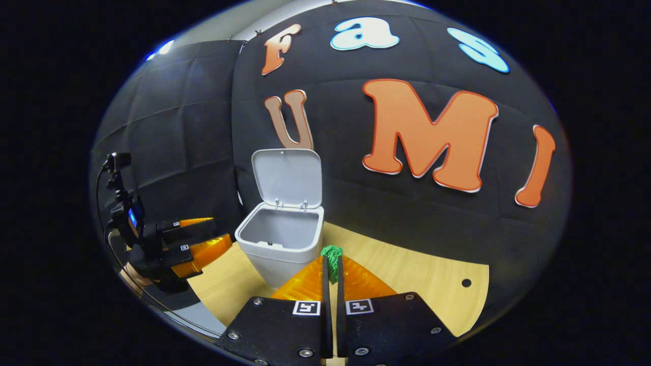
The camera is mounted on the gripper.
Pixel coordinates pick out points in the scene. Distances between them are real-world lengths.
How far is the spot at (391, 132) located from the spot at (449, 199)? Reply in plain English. The real-world distance between the spot at (391, 132) and the spot at (449, 199) is approximately 11.4 inches.
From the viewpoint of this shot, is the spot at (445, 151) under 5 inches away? no
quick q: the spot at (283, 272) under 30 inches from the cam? yes
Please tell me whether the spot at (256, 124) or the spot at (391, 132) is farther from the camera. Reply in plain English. For the spot at (256, 124) versus the spot at (391, 132), the deeper object is the spot at (256, 124).
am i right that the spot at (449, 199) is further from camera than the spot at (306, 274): yes
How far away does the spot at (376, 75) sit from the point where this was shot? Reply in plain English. Seen from the camera, the spot at (376, 75) lies at a depth of 13.3 inches.
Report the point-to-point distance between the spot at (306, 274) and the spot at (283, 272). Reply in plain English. The distance separating the spot at (306, 274) and the spot at (283, 272) is roughly 13.0 inches.
